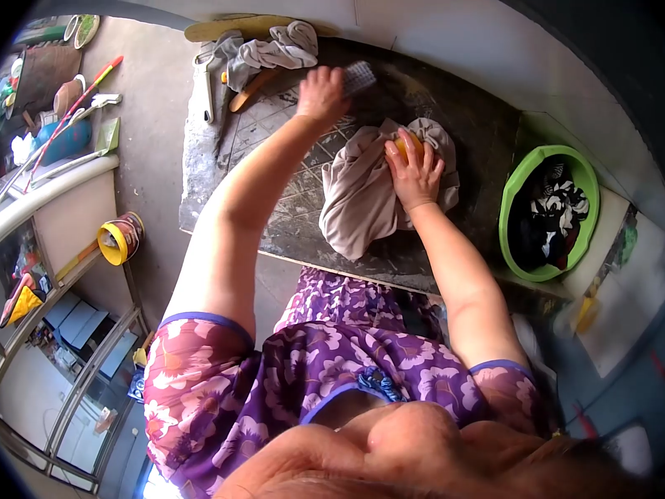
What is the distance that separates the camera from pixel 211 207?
285 mm

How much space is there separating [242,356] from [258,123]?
455 mm

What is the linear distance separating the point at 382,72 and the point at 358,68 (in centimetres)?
6.9

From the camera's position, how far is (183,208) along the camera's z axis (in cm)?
55.2

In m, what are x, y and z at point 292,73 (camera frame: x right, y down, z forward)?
(-0.086, -0.359, 0.429)

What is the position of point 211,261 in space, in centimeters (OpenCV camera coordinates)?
(-12.2, 1.1, 23.9)

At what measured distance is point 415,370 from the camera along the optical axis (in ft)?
0.755

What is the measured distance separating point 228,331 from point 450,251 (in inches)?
12.10

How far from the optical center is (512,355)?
20.6 centimetres

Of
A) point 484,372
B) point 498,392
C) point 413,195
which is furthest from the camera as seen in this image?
point 413,195

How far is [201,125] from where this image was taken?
1.508 ft

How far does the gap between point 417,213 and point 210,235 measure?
340mm

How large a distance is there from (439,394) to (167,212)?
1.912 metres

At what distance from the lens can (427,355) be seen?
247mm

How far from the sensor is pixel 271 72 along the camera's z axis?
42.7 cm

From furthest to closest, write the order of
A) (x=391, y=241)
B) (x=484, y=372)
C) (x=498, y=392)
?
(x=391, y=241)
(x=484, y=372)
(x=498, y=392)

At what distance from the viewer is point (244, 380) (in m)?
0.174

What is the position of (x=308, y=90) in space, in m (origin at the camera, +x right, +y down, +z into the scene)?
(-0.044, -0.277, 0.383)

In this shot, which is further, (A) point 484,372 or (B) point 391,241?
(B) point 391,241

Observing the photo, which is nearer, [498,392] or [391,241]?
[498,392]

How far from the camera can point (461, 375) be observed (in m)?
0.207

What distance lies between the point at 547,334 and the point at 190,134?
1.247 metres

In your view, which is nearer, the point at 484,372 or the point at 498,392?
the point at 498,392
